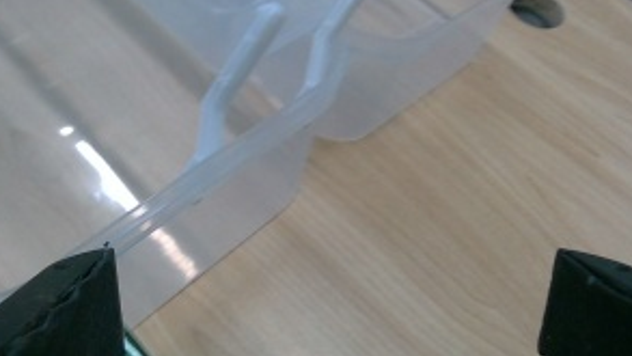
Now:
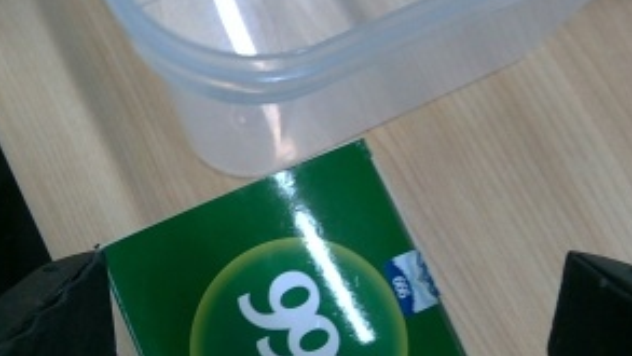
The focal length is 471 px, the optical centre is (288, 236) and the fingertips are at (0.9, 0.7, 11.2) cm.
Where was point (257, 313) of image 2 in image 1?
out of view
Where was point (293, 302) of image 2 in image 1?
out of view
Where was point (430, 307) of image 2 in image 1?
out of view
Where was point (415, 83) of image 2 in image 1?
[207, 241]
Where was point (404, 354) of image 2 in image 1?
out of view
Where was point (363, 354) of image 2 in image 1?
out of view
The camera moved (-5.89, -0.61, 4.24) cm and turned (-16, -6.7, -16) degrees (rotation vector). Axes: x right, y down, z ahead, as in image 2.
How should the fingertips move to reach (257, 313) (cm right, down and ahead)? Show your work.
Same point in image 1: out of view, so can't triangulate
Depth ≈ 11.8 cm
Right of the camera = (x - centre x) * depth / focal length = (257 - 288) * 11.8 / 471 = -0.8 cm
Down from the camera = (y - centre y) * depth / focal length = (313 - 236) * 11.8 / 471 = 1.9 cm
From the fingertips = (right, down, depth) - fingertips = (-0.8, 1.9, 11.8) - (0.9, 0.7, 11.2) = (-1.7, 1.2, 0.6) cm
Would the fingertips close on that exact spot? maybe
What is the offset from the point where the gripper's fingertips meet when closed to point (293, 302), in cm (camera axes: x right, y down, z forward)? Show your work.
Same point in image 1: out of view, so can't triangulate
Depth ≈ 11.8 cm
Right of the camera = (x - centre x) * depth / focal length = (293 - 288) * 11.8 / 471 = 0.1 cm
Down from the camera = (y - centre y) * depth / focal length = (302 - 236) * 11.8 / 471 = 1.7 cm
From the fingertips = (right, down, depth) - fingertips = (0.1, 1.7, 11.8) - (0.9, 0.7, 11.2) = (-0.8, 1.0, 0.6) cm
Would the fingertips close on that exact spot? maybe
